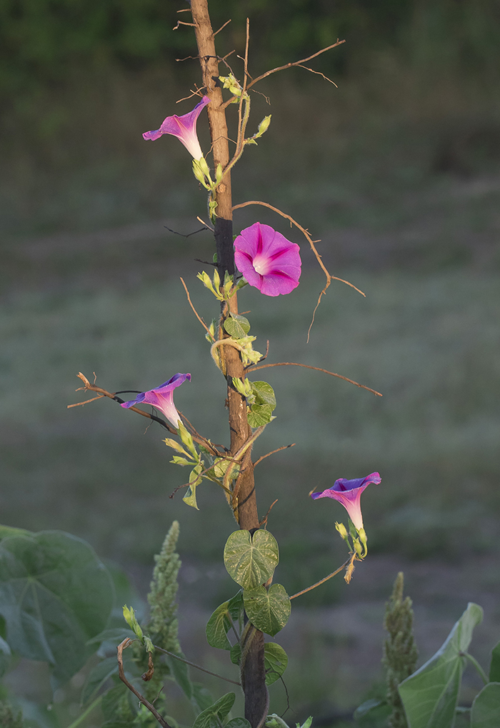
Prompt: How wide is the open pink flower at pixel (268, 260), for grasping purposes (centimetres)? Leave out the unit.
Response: 6.3

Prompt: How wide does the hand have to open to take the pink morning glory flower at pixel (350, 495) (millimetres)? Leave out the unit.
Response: 56

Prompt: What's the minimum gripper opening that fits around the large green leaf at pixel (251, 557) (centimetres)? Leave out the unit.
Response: 4.8

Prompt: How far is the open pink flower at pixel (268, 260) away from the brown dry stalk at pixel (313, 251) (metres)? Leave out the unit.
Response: 0.044

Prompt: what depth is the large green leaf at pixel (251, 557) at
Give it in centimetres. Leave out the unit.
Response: 83.6

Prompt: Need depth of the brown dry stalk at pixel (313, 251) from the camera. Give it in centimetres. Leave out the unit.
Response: 87.0

